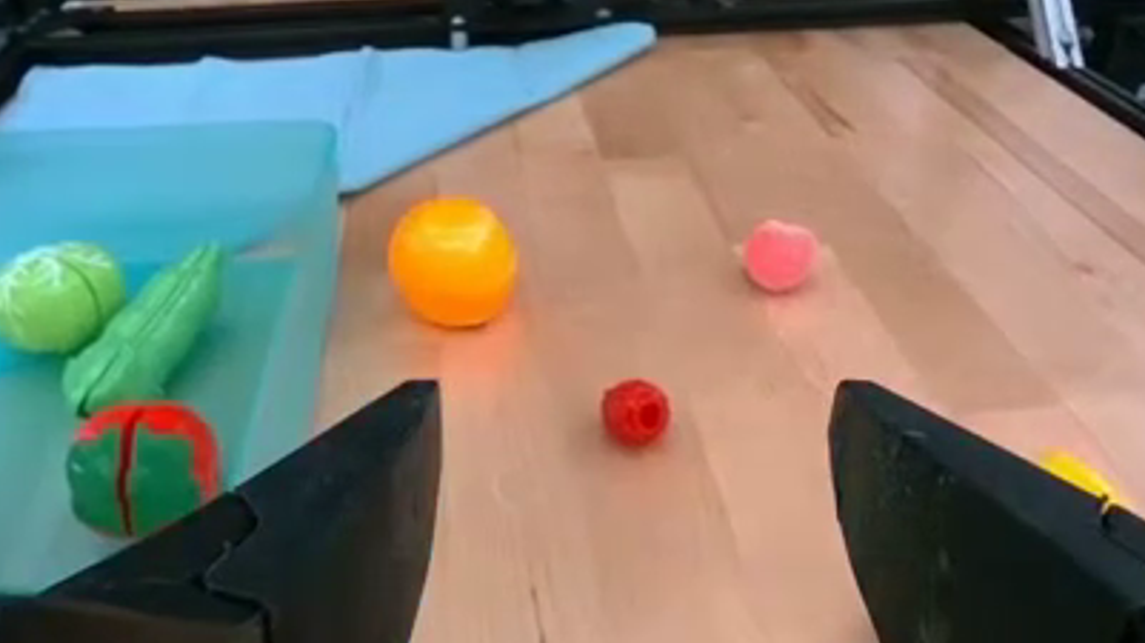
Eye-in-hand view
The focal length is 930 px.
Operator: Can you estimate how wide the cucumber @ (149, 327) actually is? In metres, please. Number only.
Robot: 0.034
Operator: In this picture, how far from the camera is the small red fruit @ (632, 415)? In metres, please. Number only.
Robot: 0.329
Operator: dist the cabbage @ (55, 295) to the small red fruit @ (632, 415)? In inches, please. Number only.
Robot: 8.9
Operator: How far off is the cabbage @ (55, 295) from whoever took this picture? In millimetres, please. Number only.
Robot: 357
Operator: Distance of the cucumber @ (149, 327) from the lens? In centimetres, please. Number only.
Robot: 35.0
